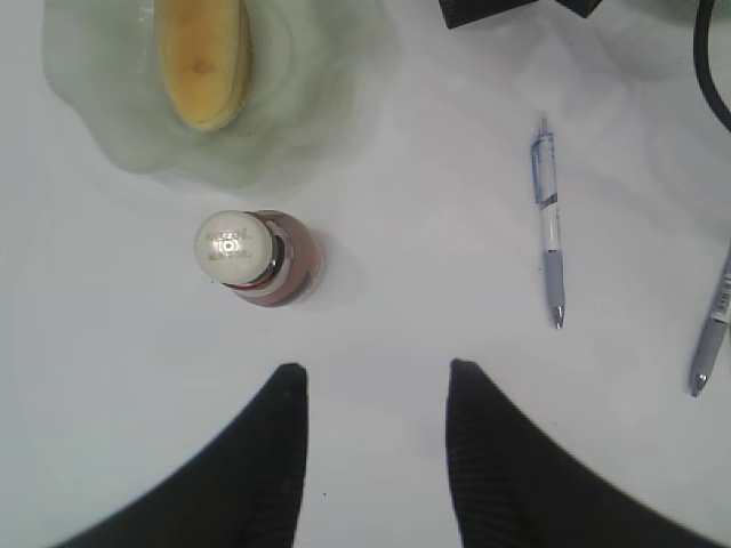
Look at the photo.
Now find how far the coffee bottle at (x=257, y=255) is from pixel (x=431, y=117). 22cm
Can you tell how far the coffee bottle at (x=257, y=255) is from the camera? 24cm
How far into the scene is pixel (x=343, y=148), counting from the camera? 41cm
